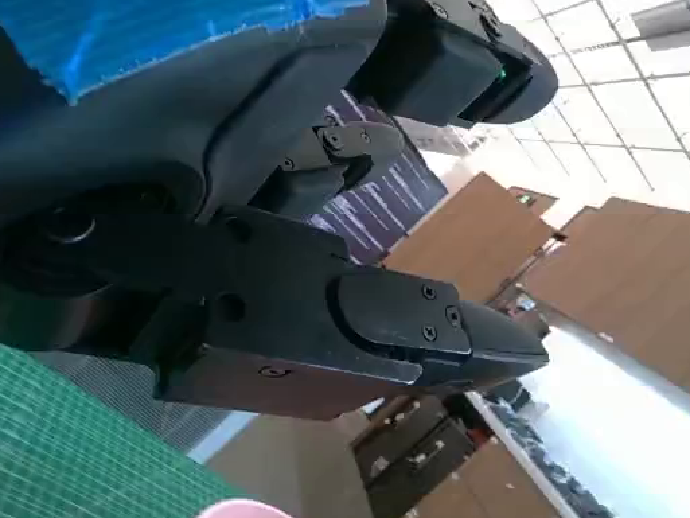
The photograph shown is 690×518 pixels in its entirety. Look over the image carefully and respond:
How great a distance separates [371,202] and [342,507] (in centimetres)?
182.6

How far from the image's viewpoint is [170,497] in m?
0.420

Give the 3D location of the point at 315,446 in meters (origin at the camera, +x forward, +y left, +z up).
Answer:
(2.937, 0.163, -1.040)

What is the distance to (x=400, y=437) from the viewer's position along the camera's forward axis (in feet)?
10.204

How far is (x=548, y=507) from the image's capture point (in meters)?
2.181

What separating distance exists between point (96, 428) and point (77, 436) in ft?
0.081

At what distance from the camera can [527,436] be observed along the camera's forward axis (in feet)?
9.026

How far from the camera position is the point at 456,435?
286.5cm

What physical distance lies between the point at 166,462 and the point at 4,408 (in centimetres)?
14.6

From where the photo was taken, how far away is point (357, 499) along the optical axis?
9.272 feet

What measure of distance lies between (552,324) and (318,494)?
5.706 ft

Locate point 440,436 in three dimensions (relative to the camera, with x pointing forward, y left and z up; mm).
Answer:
(2927, -535, -993)

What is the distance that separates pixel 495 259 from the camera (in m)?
3.618

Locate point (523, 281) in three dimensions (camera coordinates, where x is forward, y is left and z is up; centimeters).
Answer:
(342.4, -117.6, -15.0)

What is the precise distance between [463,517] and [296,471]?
0.801 metres

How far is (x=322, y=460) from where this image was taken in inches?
112.25

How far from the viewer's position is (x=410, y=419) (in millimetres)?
3188
